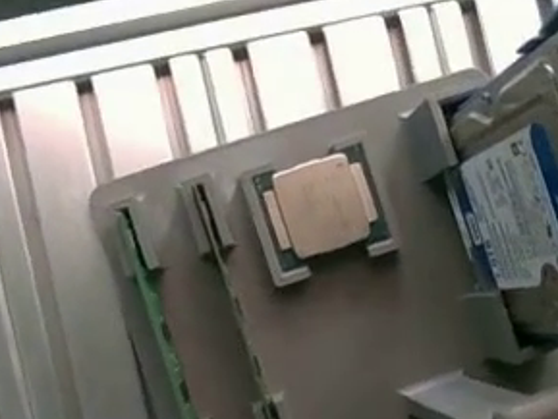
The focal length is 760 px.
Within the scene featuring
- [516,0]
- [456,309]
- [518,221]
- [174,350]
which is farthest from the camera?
[516,0]

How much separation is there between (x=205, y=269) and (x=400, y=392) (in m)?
0.113

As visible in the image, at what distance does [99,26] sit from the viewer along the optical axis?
0.387 metres

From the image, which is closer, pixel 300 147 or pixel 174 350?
pixel 174 350

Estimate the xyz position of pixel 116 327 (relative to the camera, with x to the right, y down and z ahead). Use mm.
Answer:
(-80, 58, 368)

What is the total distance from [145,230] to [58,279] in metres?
0.057

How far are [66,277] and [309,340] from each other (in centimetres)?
12.3

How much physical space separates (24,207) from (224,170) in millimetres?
101

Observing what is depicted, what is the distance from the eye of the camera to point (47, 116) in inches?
14.95

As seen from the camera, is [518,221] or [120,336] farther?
[120,336]

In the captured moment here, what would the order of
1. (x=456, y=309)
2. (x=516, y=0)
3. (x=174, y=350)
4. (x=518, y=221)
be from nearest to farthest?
(x=518, y=221) < (x=174, y=350) < (x=456, y=309) < (x=516, y=0)

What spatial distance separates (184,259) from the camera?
0.368 meters

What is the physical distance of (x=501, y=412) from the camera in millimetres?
241

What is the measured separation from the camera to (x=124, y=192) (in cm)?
37.2

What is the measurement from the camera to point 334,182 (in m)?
0.365

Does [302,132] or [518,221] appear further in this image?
[302,132]

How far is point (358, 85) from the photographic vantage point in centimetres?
39.4

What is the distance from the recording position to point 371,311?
1.220 feet

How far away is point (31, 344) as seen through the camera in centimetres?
36.4

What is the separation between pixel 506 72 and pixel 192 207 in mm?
146

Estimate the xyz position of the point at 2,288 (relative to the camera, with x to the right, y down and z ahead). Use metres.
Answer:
(-0.136, 0.039, 0.367)

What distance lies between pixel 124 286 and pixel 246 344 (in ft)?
0.222

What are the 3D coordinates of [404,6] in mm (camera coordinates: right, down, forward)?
(64, -103, 403)
